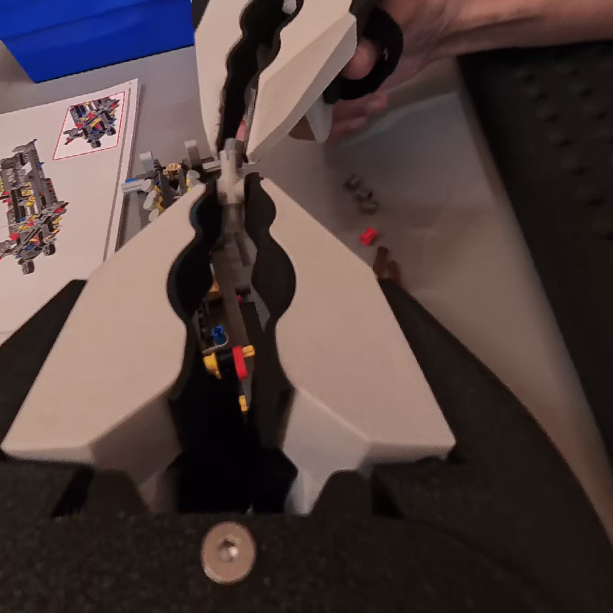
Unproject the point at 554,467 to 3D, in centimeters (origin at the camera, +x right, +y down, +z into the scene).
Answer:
(3.3, 2.1, 7.3)

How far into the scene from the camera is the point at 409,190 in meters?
0.276

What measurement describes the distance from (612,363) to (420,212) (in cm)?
11.3

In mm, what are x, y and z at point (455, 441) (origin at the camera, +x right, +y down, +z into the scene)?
(20, 18, 73)

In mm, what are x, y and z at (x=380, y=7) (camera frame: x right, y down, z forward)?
(33, -135, 192)

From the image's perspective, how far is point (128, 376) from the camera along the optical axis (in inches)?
2.89

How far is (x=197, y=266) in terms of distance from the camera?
0.330 feet

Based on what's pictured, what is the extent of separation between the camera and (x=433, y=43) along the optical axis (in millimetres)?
253

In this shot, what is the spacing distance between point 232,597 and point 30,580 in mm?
21

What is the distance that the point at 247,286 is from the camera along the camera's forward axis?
0.242 m

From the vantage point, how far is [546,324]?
0.227 metres

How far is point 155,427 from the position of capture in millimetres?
68

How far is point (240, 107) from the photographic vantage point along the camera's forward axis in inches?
5.99

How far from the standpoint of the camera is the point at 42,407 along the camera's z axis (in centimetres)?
6.7

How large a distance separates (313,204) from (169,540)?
0.800 ft
